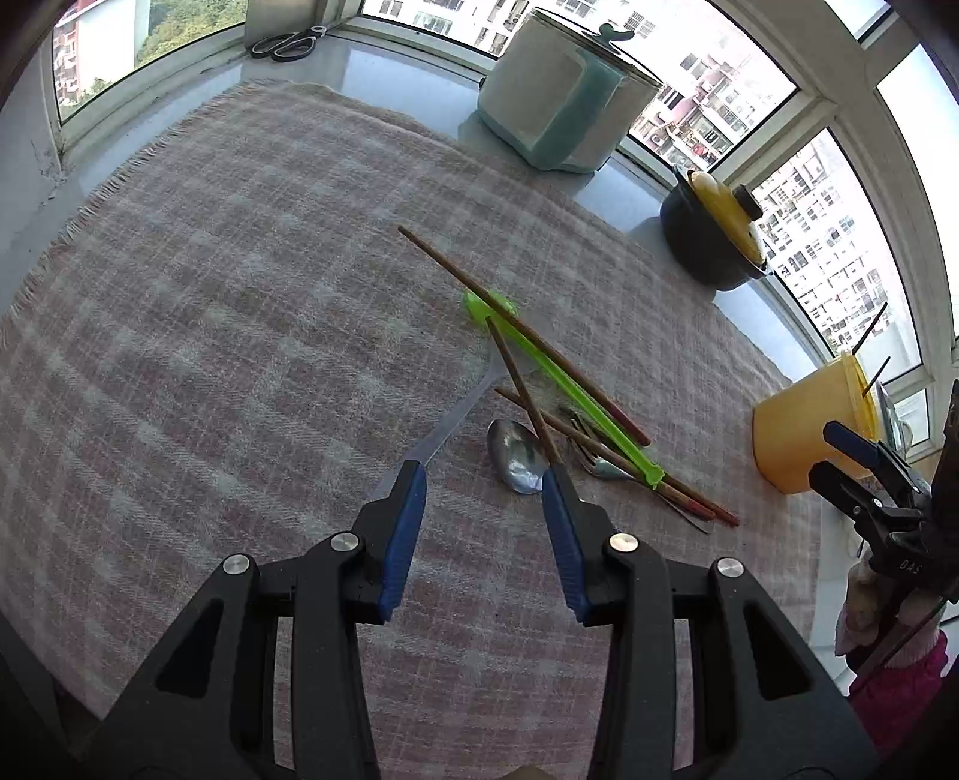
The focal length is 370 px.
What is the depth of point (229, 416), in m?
0.15
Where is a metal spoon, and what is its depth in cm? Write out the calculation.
Location: (521, 464)
Opposite edges: (500, 418), (534, 492)
Size in pixels = √((534 - 500)² + (492 - 418)²) = 81 px
Physical size ≈ 4.5 cm
Distance from the camera = focal length × physical size / size in pixels = 370 × 4.5 / 81 = 20.6 cm
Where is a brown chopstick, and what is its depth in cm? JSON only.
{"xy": [464, 277], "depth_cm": 22.7}
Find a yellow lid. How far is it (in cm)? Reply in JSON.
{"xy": [734, 209], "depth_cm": 32.0}
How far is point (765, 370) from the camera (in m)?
0.39
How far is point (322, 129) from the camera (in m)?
0.24
